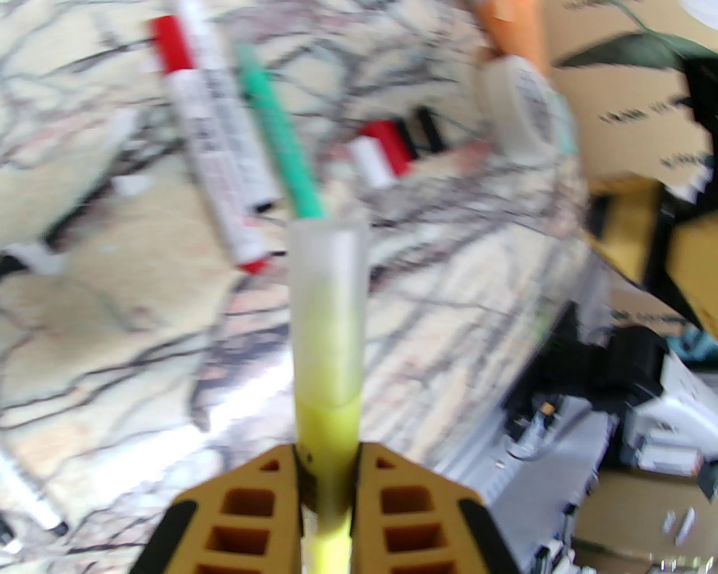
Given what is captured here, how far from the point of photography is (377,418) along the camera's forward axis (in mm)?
229

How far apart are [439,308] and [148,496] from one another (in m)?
0.223

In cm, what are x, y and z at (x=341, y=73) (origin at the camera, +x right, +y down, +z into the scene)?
(0.9, -13.0, 21.5)

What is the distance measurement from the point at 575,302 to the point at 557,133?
0.223 metres

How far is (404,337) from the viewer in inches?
9.46

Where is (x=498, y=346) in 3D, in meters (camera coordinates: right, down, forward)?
(0.152, 0.063, 0.303)

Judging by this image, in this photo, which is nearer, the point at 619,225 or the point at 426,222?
the point at 619,225

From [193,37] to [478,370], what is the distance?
310 mm

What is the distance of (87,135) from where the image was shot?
0.138 metres

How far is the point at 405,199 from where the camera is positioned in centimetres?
24.2

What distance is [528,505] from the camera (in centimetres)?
38.4

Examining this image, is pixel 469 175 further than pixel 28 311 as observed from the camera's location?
Yes

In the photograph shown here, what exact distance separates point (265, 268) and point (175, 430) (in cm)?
9.5

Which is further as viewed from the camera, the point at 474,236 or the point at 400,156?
the point at 474,236

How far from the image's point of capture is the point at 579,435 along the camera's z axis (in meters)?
0.480

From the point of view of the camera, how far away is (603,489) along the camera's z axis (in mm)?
1955

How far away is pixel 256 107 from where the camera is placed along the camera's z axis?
0.177 m
